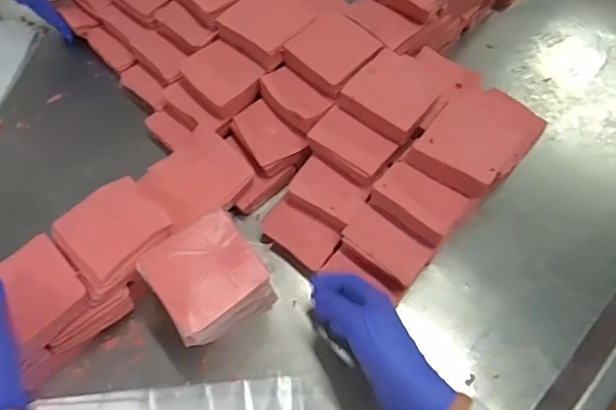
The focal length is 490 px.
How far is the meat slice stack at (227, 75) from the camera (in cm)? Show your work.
Opposite edges: (193, 53), (248, 104)
Physical size ≈ 9.5 cm
Size in pixels = sqrt((248 - 193)^2 + (104 - 53)^2) = 75 px
Depth = focal length * physical size / size in pixels = 490 * 9.5 / 75 = 62.1 cm
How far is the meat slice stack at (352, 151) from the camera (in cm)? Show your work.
Opposite edges: (314, 124), (383, 168)
Physical size ≈ 9.4 cm
Size in pixels = sqrt((383 - 314)^2 + (168 - 124)^2) = 82 px
Depth = focal length * physical size / size in pixels = 490 * 9.4 / 82 = 56.2 cm
